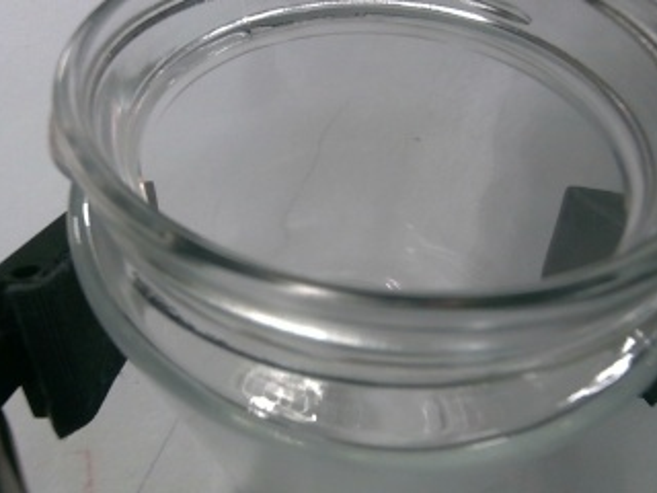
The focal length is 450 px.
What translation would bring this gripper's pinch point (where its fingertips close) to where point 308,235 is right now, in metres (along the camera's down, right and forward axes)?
(-0.001, -0.014, 0.101)

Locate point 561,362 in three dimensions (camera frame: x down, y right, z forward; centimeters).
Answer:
(1.9, 3.7, 7.1)

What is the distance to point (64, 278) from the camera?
72 mm

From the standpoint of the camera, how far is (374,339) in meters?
0.067

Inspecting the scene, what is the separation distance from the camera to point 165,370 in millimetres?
73

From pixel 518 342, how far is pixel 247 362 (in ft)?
0.139

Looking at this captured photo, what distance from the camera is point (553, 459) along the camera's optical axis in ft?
0.536

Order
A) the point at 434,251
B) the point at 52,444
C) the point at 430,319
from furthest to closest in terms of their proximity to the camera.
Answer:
the point at 434,251 > the point at 52,444 > the point at 430,319

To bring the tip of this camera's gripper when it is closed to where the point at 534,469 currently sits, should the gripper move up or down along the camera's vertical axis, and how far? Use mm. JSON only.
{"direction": "down", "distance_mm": 86}

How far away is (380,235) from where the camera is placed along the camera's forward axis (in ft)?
0.692

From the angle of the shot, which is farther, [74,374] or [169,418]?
[169,418]

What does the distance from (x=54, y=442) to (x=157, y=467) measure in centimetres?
3.9

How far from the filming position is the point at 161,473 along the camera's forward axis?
155 mm

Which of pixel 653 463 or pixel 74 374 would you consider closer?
pixel 74 374

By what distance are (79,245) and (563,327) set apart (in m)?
0.081

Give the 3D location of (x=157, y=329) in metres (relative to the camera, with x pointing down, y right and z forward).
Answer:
(0.014, -0.029, 0.074)

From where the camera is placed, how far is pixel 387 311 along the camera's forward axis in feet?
0.221

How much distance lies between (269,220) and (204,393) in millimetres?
141

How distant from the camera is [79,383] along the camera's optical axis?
2.96 inches

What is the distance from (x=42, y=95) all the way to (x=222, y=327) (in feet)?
0.843

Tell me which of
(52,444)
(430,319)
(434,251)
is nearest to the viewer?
(430,319)

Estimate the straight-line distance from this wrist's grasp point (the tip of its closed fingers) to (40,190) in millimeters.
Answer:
186

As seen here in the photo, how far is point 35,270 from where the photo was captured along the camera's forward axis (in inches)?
2.86

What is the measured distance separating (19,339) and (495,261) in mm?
184

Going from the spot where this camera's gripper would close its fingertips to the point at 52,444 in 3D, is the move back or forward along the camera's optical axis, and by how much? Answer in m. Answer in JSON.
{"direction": "forward", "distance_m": 0.051}

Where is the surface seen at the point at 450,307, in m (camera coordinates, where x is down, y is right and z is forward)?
(0.009, 0.018, 0.067)

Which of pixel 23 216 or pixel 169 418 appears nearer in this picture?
pixel 169 418
